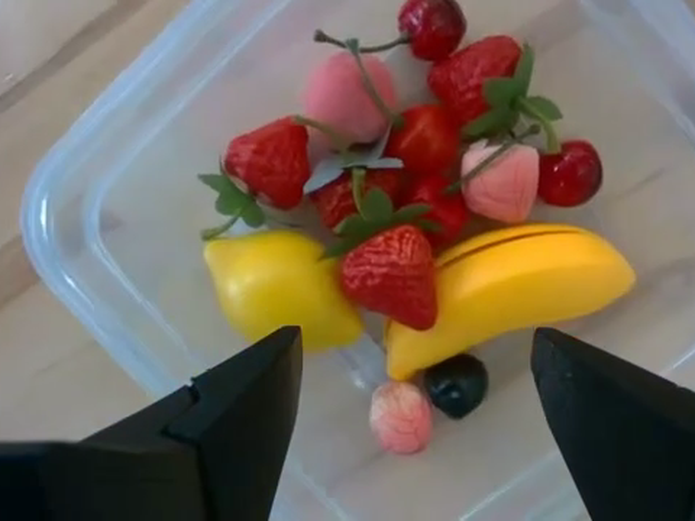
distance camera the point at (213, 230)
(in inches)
That's 7.8 in.
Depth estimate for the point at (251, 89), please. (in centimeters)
Estimated at 19.5 cm.
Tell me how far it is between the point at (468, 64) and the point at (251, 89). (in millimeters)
They're about 88 mm apart.
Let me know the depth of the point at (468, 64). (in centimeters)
The point at (468, 64) sits about 16.1 cm away.
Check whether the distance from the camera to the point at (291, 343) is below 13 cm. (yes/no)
yes
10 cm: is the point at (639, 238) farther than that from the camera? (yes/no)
yes
